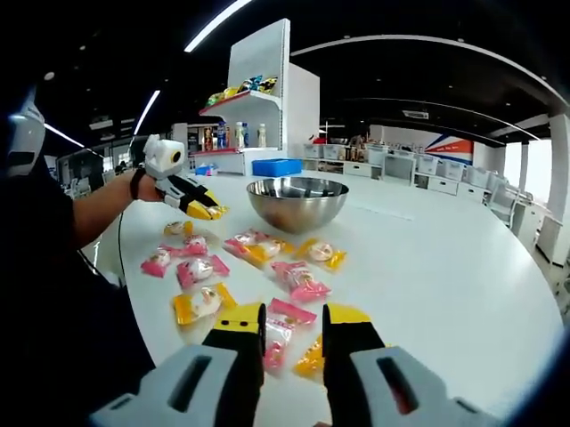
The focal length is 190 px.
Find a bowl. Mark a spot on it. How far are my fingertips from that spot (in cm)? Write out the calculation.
Where the fingertips would meet: pixel (308, 291), depth ≈ 12.8 cm
Bowl: pixel (297, 202), depth ≈ 28.2 cm
Ahead = object depth − fingertip depth = 28.2 − 12.8 = 15.4 cm
Right of the fingertips ≈ -0.4 cm
Down from the fingertips ≈ -7.3 cm
Distance = √(ahead² + right² + down²) = √(15.4² + (-0.4)² + (-7.3)²) = 17.0 cm
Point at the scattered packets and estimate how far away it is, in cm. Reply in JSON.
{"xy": [298, 277], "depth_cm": 21.7}
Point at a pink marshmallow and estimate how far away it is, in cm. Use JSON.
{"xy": [283, 326], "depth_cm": 14.8}
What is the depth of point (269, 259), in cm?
27.7
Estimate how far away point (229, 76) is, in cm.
138.7
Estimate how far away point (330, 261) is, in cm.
26.4
